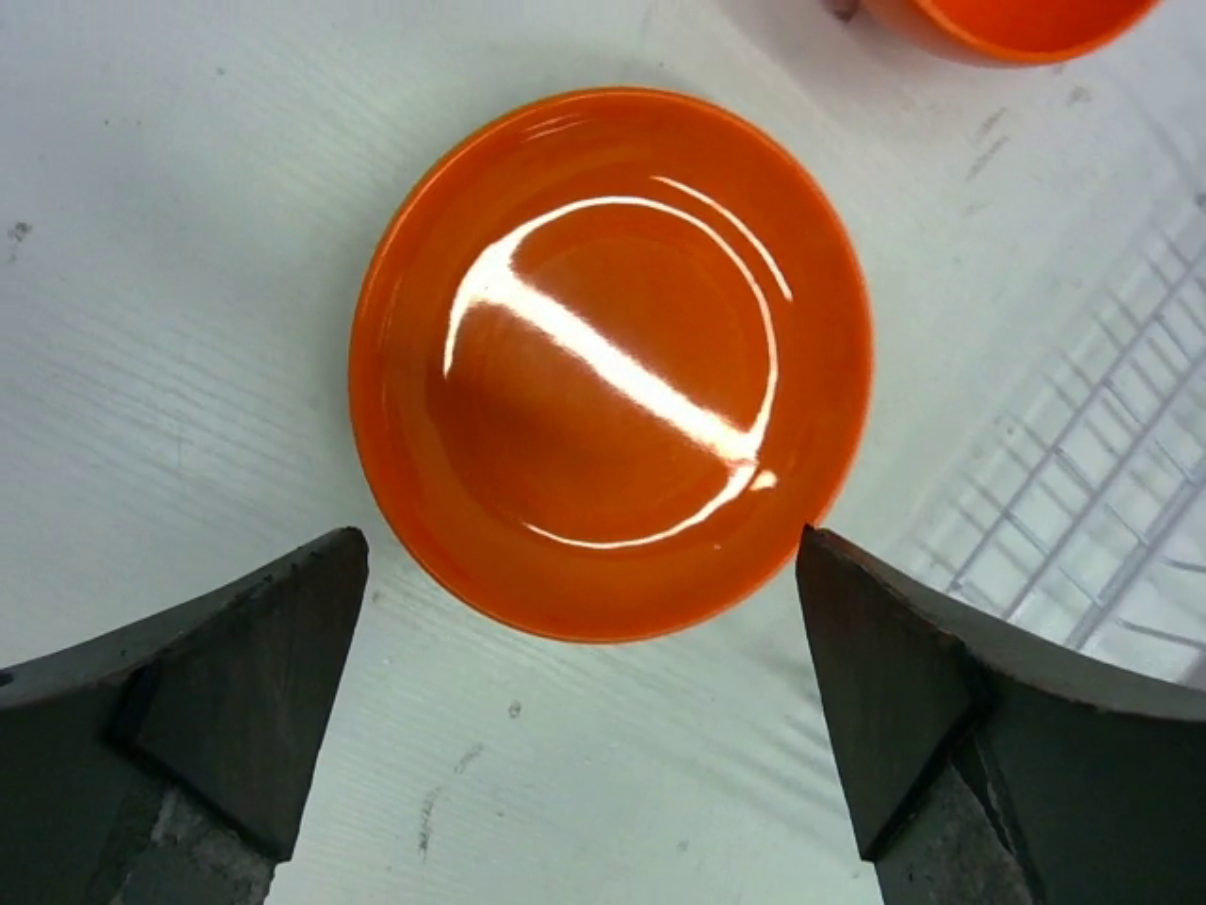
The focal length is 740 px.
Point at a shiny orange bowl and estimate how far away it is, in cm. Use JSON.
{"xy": [1014, 32], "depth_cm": 19.9}
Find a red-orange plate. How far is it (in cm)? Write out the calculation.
Location: (609, 368)
Opposite edges: (610, 89), (610, 640)
Size in pixels = 640 - 89 = 551 px
Physical size ~ 15.0 cm
Distance = focal length * physical size / size in pixels = 740 * 15.0 / 551 = 20.1 cm
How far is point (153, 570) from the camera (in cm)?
20.4
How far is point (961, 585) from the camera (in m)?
0.287
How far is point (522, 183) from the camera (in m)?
0.195
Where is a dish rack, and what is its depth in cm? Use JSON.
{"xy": [1065, 528], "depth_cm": 29.5}
